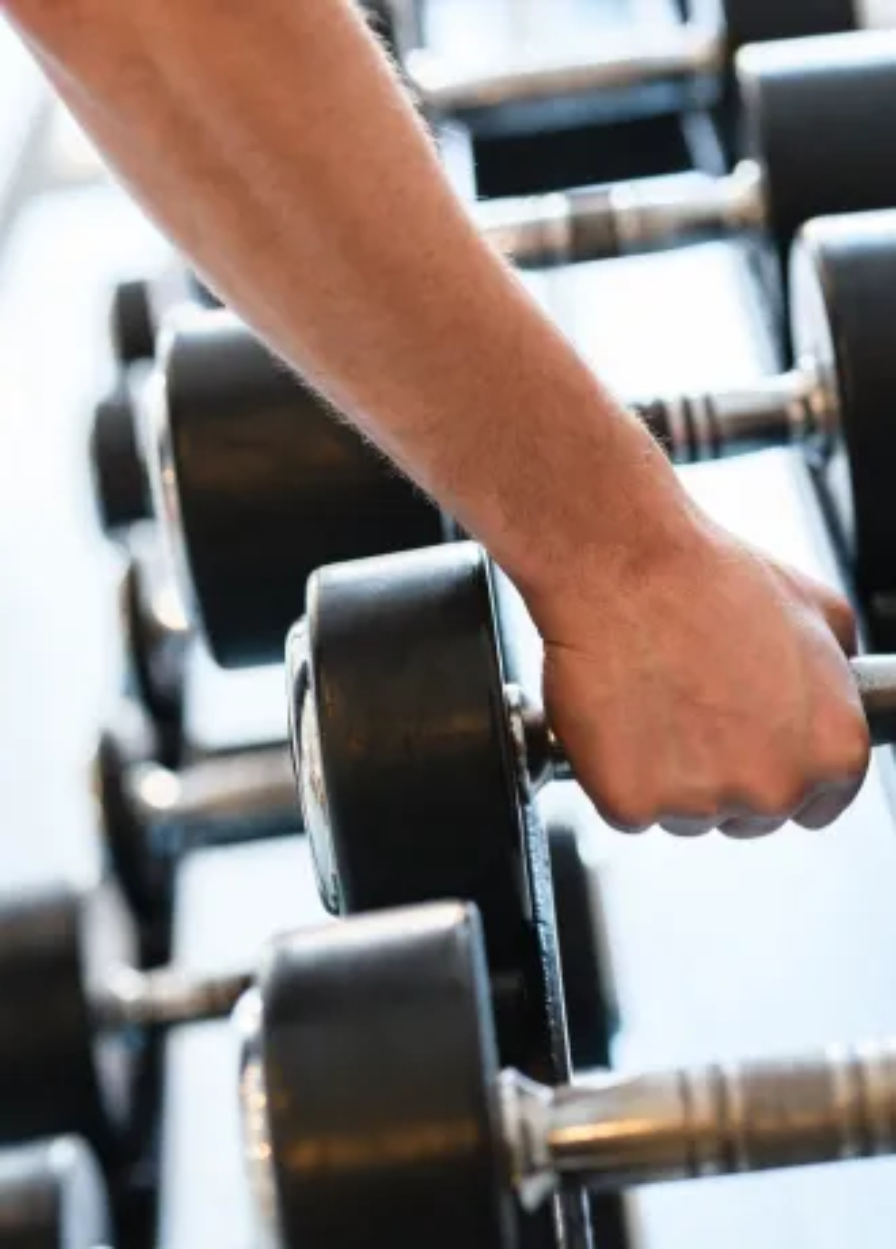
The estimated depth of the dumbbell at <270, 807> from the camera is 1.29 meters.
